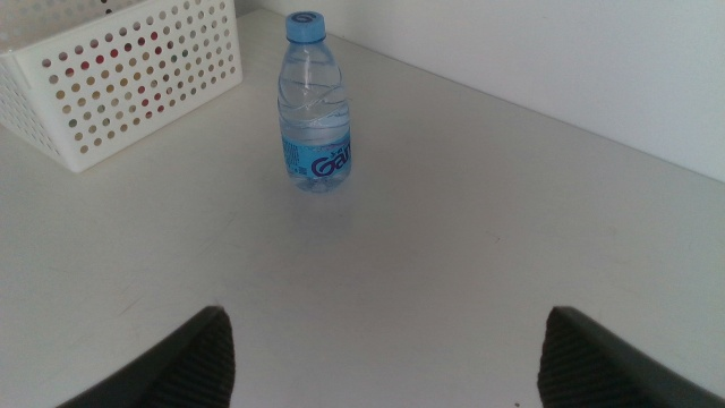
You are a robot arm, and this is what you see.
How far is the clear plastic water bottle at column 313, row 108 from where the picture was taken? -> 44.2 cm or so.
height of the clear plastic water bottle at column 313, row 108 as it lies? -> It stands 16.7 cm high.
